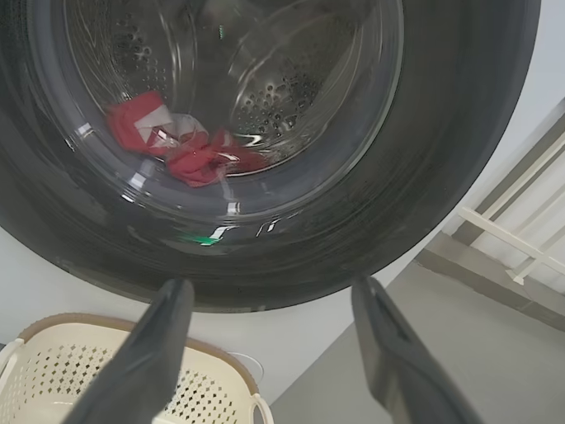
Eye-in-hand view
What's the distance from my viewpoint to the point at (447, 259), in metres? 1.618
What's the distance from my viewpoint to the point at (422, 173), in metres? 0.379
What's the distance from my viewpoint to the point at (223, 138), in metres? 0.488
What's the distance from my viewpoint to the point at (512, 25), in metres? 0.312
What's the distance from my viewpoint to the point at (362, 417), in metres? 0.783
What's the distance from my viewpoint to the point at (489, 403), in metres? 1.066
